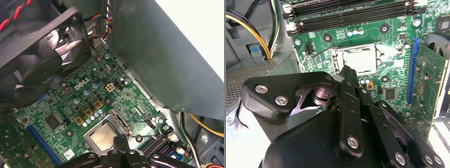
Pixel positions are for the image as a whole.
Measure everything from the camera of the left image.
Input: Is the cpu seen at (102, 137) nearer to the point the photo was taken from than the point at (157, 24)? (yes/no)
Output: no
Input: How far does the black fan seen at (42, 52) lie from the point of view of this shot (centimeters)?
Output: 10.5 cm
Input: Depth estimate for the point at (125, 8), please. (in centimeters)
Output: 11.3 cm
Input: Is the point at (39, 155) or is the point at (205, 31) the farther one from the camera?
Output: the point at (39, 155)
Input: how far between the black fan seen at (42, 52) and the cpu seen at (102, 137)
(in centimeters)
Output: 15.1 cm
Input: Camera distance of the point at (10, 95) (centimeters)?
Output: 12.3 cm
